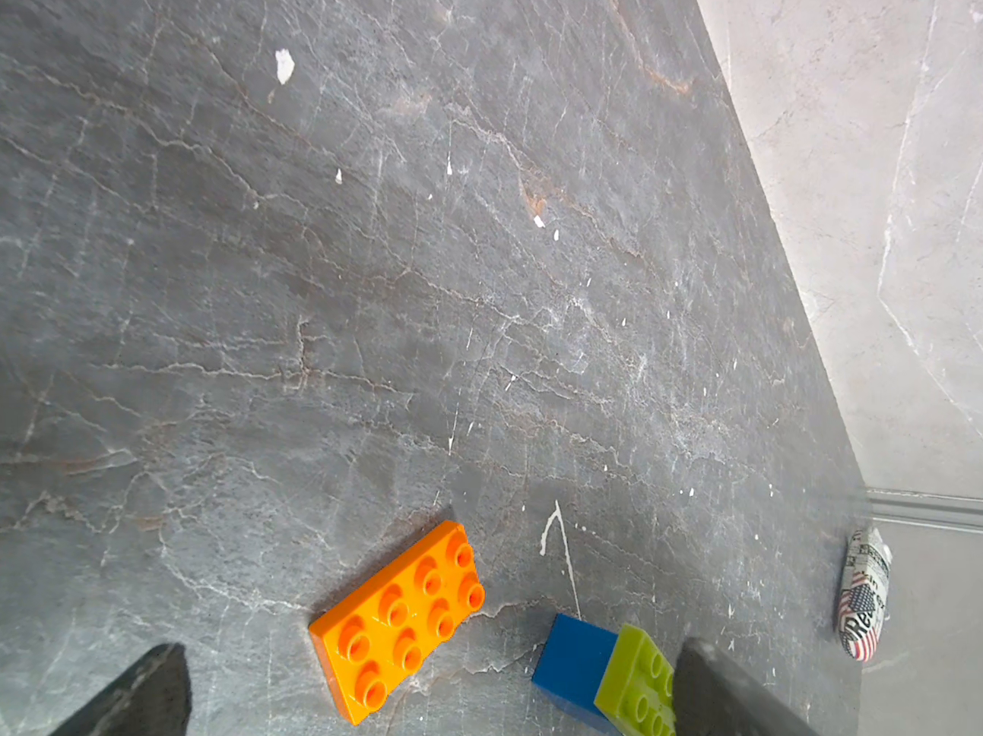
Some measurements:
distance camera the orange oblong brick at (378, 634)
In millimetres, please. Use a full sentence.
The orange oblong brick at (378, 634) appears at a camera distance of 165 millimetres.

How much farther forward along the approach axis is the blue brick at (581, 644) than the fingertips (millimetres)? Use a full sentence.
The along-axis distance from the fingertips to the blue brick at (581, 644) works out to 90 millimetres.

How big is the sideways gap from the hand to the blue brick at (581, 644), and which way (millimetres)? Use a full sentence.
To line the gripper up with the blue brick at (581, 644), it needs to move 67 millimetres right.

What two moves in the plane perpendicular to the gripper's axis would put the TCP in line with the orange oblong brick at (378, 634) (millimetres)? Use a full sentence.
To line the gripper up with the orange oblong brick at (378, 634) in its own frame, it should move 16 millimetres left and 53 millimetres down.

